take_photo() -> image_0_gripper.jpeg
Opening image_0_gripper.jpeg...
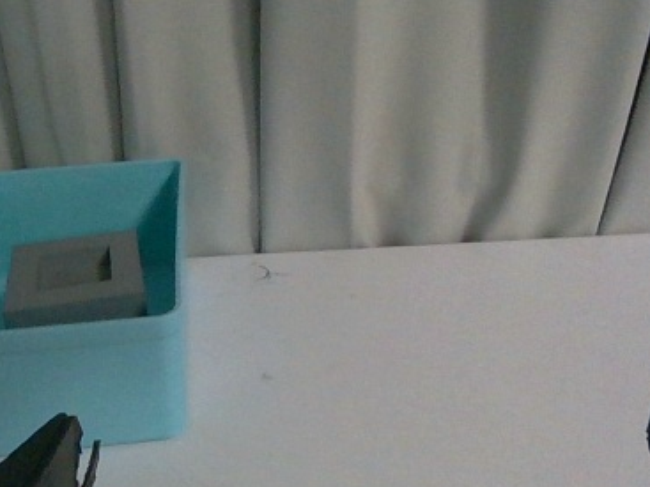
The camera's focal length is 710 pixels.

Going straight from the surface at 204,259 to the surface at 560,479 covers 357 millimeters.
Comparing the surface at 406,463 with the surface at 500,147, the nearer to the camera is the surface at 406,463.
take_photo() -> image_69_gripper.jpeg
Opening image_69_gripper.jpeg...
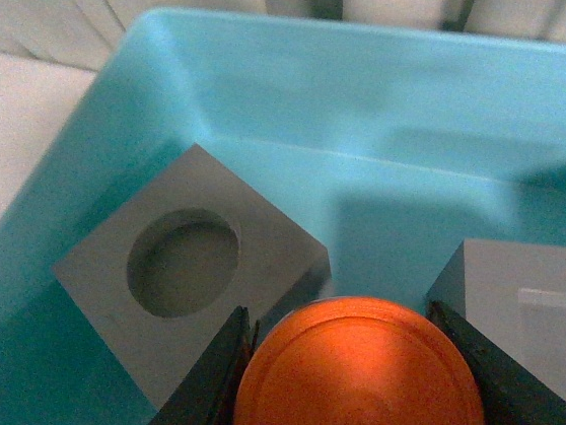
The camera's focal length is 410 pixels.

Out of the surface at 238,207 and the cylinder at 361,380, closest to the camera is the cylinder at 361,380.
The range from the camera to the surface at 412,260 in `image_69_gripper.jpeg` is 247 millimeters.
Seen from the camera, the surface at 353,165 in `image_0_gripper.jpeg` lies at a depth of 608 millimeters.
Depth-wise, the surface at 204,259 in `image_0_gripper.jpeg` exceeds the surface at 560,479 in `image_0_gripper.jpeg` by 215 millimeters.
